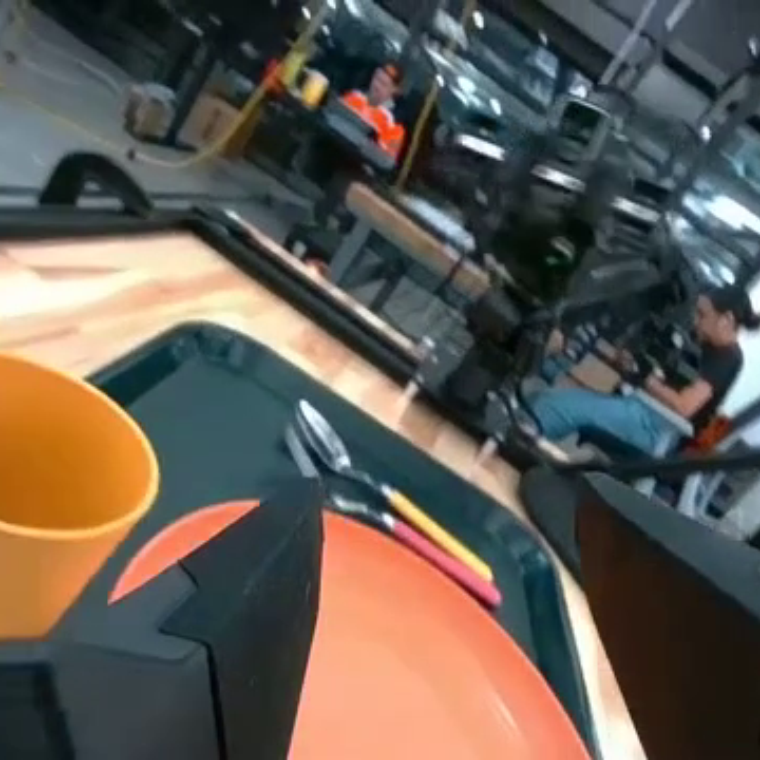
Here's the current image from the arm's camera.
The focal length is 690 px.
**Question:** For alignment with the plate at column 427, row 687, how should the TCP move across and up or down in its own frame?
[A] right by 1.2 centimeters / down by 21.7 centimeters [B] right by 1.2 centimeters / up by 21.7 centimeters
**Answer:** [A] right by 1.2 centimeters / down by 21.7 centimeters

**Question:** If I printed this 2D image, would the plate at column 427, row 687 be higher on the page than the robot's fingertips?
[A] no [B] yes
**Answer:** [A] no

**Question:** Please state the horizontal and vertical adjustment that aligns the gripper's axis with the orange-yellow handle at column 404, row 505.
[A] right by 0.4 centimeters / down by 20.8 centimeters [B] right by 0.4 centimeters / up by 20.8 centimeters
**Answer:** [A] right by 0.4 centimeters / down by 20.8 centimeters

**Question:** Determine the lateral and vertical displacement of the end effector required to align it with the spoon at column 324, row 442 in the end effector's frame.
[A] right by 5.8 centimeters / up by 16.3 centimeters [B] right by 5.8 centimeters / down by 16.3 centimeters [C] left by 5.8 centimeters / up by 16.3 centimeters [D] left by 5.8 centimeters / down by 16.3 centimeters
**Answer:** [D] left by 5.8 centimeters / down by 16.3 centimeters

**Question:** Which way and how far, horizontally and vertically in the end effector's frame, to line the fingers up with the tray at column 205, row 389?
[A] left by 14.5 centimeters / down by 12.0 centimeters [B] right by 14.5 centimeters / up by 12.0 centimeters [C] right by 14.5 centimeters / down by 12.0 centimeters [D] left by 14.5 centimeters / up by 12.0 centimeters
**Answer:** [A] left by 14.5 centimeters / down by 12.0 centimeters

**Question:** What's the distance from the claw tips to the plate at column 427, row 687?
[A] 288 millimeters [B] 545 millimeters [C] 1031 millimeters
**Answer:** [A] 288 millimeters

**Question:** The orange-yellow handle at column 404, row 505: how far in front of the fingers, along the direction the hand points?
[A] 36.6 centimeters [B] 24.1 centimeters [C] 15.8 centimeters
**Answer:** [A] 36.6 centimeters

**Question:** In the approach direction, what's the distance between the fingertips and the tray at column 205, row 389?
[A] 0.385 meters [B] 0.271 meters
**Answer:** [A] 0.385 meters

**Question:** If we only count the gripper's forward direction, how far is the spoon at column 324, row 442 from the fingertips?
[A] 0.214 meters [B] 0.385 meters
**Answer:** [B] 0.385 meters

